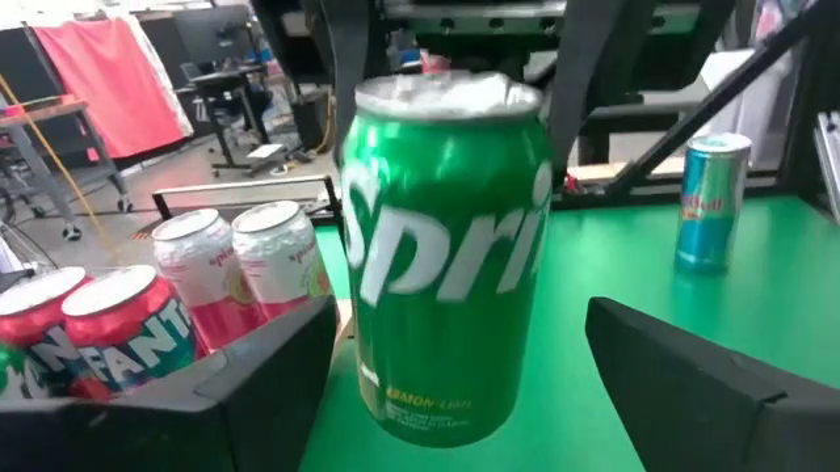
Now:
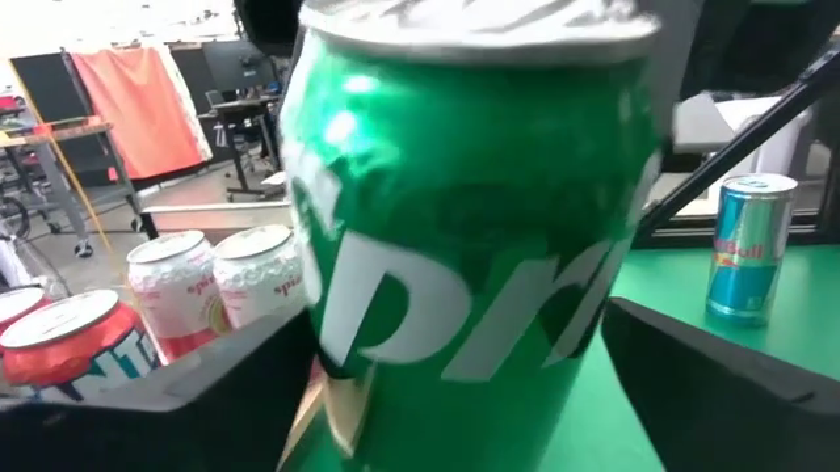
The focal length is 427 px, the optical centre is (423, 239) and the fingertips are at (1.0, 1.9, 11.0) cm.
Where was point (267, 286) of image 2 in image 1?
[282, 255]
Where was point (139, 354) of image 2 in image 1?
[179, 318]
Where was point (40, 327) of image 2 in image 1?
[91, 299]
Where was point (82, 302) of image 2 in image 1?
[123, 276]
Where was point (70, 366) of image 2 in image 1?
[124, 330]
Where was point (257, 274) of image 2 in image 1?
[274, 245]
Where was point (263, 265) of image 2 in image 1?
[277, 236]
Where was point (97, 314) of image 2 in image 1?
[141, 286]
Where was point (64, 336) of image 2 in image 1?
[116, 306]
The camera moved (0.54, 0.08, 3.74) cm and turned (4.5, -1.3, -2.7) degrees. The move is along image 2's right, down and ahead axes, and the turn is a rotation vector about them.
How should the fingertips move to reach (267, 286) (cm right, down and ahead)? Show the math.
Match in image 1: (282, 255)
Lens distortion: small
Corrected for the turn = (282, 255) rotated by (-4.5, 1.3, 2.7) degrees = (291, 282)
Disparity in x = 291 - 267 = 24 px
Pixels from centre = 291 - 423 = -132 px
Depth = (focal length * move right - pixels from centre * move ahead) / disparity = (427 * 0.54 - (-132) * 3.74) / 24 = (230.58 - (-493.68)) / 24 = 724.26 / 24 = 30.2 cm
Right of the camera = (x - centre x) * depth / focal length = (267 - 423) * 30.2 / 427 = -11.0 cm
Down from the camera = (y - centre y) * depth / focal length = (286 - 239) * 30.2 / 427 = 3.3 cm
From the fingertips = (right, down, depth) - fingertips = (-11.0, 3.3, 30.2) - (1.0, 1.9, 11.0) = (-12.0, 1.4, 19.2) cm
Between the fingers? no
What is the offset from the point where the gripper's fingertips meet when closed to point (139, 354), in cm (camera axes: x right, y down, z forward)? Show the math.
Match in image 1: (179, 318)
Lens distortion: small
Corrected for the turn = (179, 318) rotated by (-4.5, 1.3, 2.7) degrees = (184, 341)
Disparity in x = 184 - 139 = 45 px
Pixels from centre = 184 - 423 = -239 px
Depth = (focal length * move right - pixels from centre * move ahead) / disparity = (427 * 0.54 - (-239) * 3.74) / 45 = (230.58 - (-893.86)) / 45 = 1124.44 / 45 = 25.0 cm
Right of the camera: about -16.9 cm
Down from the camera: about 6.8 cm
From the fingertips = (right, down, depth) - fingertips = (-16.9, 6.8, 25.0) - (1.0, 1.9, 11.0) = (-17.9, 4.9, 14.0) cm
Between the fingers? no
